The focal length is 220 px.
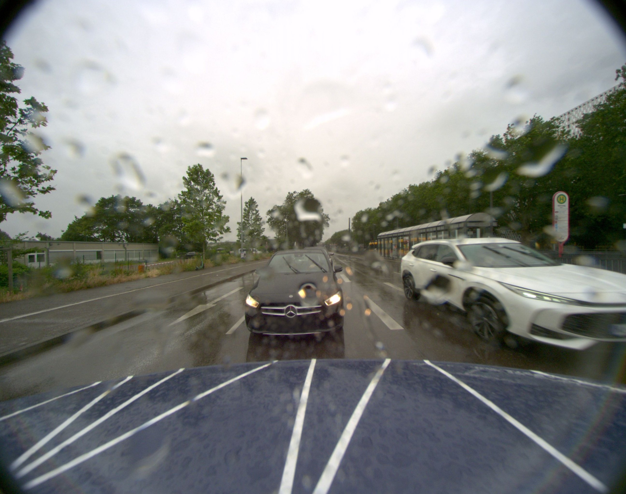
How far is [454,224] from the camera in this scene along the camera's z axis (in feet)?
42.3

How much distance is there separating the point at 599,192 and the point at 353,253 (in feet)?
109

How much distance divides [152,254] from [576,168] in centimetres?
7315

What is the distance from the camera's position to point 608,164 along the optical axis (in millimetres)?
19880

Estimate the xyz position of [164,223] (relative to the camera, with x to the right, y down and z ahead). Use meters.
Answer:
(-39.53, -6.74, 57.99)

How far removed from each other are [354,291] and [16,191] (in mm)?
12064

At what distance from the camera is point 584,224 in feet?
123

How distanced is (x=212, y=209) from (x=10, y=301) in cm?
1398

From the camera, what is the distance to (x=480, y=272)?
412cm

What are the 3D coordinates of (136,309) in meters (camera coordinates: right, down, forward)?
(-4.96, 1.68, 6.13)

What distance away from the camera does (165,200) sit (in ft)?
195

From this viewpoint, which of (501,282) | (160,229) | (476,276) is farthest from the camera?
(160,229)

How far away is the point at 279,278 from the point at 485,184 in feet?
128

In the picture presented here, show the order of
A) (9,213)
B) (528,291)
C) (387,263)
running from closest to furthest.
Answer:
(528,291)
(9,213)
(387,263)

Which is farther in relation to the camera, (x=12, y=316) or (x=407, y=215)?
(x=407, y=215)

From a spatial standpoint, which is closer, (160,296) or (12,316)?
(12,316)

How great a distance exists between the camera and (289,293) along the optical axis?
3.80 metres

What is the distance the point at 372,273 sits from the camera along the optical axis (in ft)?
44.9

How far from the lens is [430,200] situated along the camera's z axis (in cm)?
4149

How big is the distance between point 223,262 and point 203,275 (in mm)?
9042

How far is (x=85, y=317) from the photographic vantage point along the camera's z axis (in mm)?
5436

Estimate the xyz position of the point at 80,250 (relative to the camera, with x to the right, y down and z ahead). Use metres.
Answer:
(-39.22, 0.27, 36.88)
